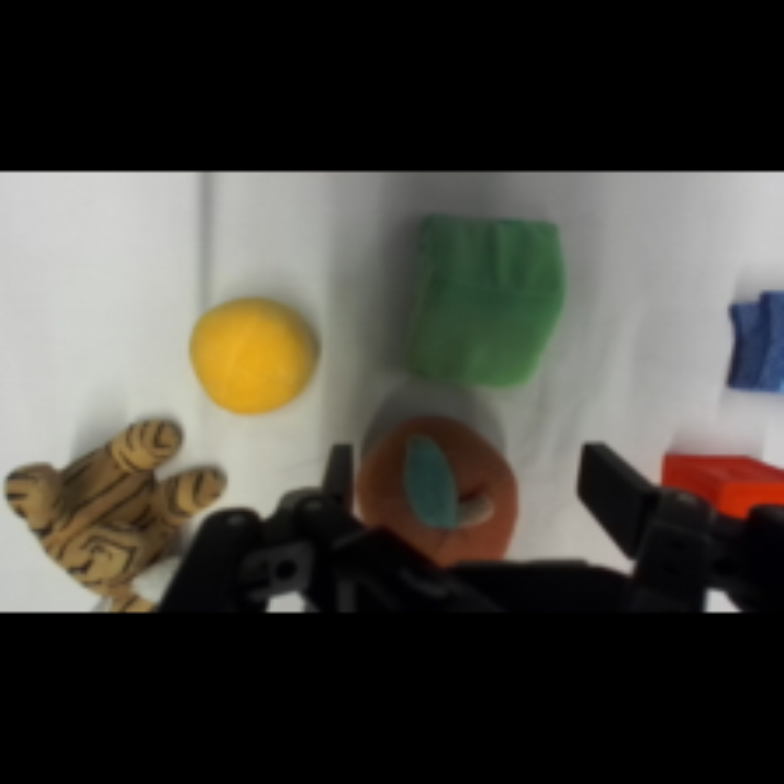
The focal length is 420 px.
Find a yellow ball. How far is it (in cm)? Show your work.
Location: (253, 355)
Opposite edges: (200, 381), (309, 326)
Size in pixels = sqrt((309 - 200)^2 + (381 - 326)^2) = 122 px
Real size ≈ 6.5 cm
Depth = focal length * real size / size in pixels = 420 * 6.5 / 122 = 22.4 cm
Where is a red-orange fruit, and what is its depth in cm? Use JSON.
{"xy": [435, 491], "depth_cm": 20.9}
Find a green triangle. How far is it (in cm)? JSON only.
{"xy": [488, 299], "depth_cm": 22.6}
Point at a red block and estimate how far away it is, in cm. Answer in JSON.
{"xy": [722, 477], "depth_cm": 23.9}
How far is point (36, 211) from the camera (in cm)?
26.0
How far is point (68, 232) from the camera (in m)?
0.262
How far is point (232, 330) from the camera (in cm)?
21.7
